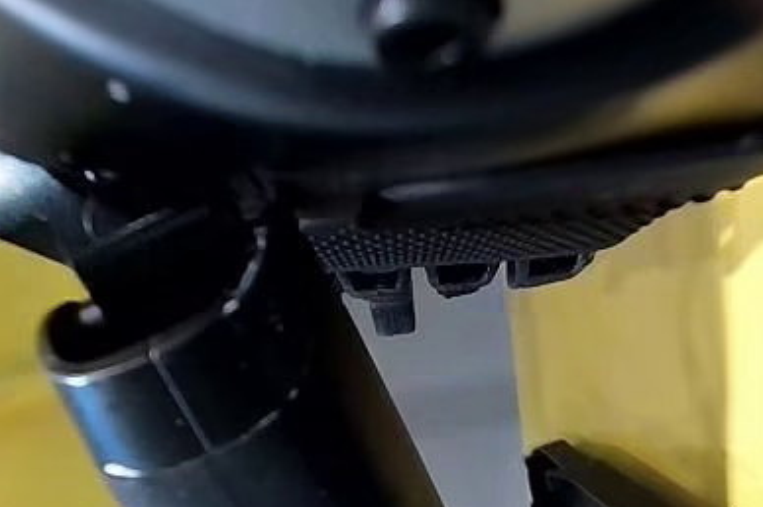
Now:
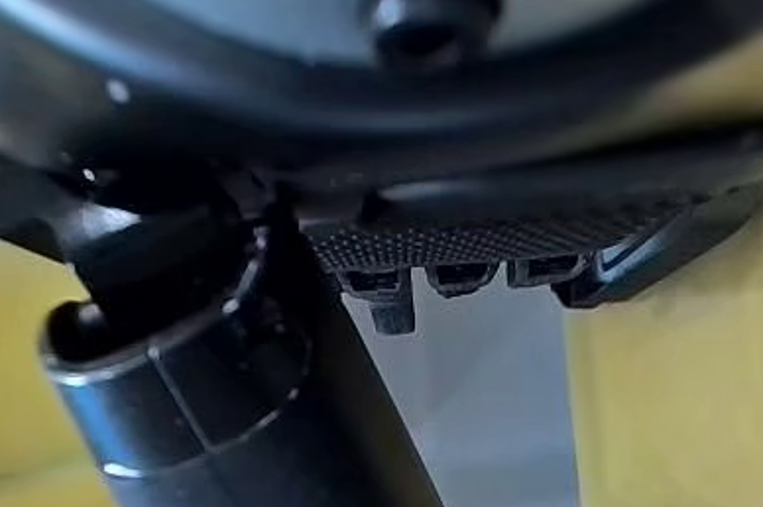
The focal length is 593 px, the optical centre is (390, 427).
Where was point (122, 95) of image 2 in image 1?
on the gripper
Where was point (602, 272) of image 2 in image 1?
hidden
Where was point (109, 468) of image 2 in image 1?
on the gripper
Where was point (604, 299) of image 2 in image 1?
hidden
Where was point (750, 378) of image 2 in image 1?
[676, 290]
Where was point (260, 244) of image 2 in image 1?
on the gripper
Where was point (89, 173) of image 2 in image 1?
on the gripper
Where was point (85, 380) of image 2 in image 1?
on the gripper
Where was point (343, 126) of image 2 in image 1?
on the gripper
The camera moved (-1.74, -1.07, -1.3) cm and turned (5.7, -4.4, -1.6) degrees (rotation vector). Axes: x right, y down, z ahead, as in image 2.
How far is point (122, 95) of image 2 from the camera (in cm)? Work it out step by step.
Same point in image 1: it moves with the camera, so can't triangulate
Depth by eye ≈ 4.3 cm
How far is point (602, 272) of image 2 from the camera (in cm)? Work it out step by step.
Same point in image 1: hidden, so can't triangulate
Depth by eye ≈ 38.6 cm
